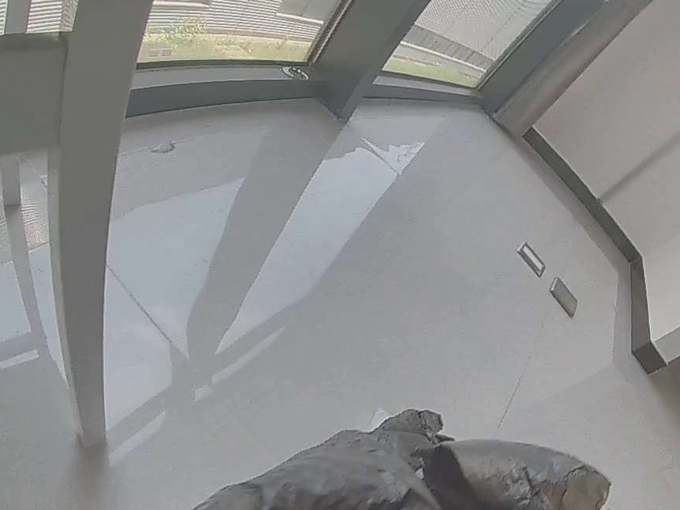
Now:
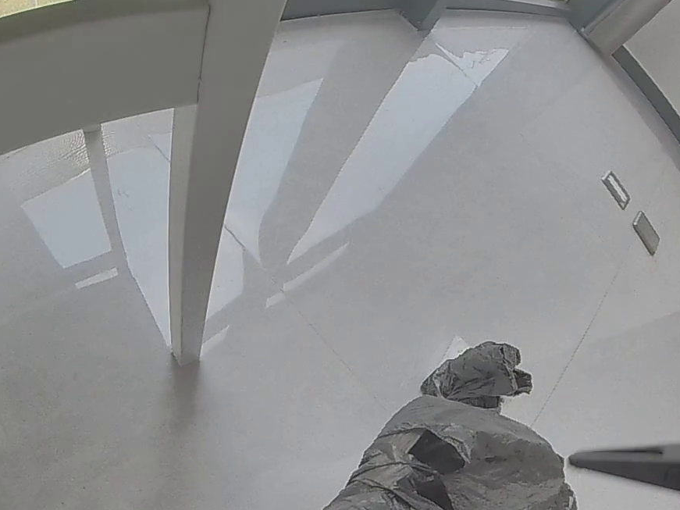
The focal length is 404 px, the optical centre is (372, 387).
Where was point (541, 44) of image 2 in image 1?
[456, 130]
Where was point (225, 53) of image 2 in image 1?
[86, 95]
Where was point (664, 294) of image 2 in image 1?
[590, 353]
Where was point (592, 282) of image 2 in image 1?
[517, 348]
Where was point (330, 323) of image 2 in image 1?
[248, 403]
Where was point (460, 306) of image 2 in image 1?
[384, 380]
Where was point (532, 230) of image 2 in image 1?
[453, 303]
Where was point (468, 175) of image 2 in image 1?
[386, 253]
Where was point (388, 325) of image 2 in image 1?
[309, 403]
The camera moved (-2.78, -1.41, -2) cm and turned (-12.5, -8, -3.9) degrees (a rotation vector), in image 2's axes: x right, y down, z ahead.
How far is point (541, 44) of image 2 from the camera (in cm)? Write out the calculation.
In image 1: (456, 130)
Lens distortion: too large to triangulate
Depth by eye ≈ 115.1 cm
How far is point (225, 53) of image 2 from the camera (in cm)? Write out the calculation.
In image 1: (86, 95)
Lens distortion: too large to triangulate
Depth by eye ≈ 11.1 cm
